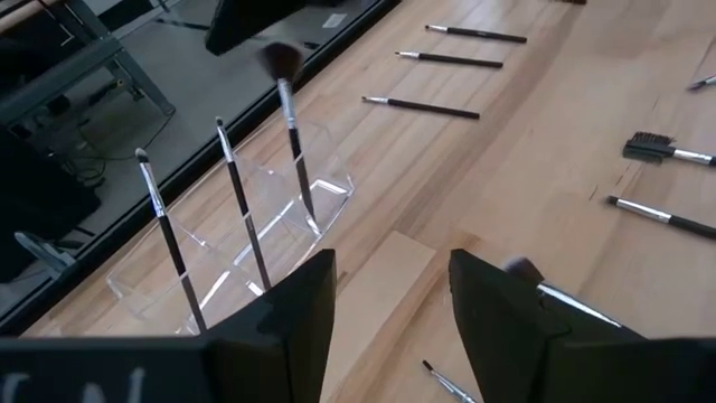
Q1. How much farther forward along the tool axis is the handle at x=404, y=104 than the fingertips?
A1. 31.1 centimetres

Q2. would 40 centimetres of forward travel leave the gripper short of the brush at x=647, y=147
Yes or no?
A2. no

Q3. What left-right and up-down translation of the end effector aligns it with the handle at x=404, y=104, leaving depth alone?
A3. right: 3.6 centimetres, up: 2.3 centimetres

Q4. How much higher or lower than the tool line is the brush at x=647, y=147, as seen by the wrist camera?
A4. up: 0.3 centimetres

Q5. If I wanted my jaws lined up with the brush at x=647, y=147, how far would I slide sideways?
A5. right: 20.8 centimetres

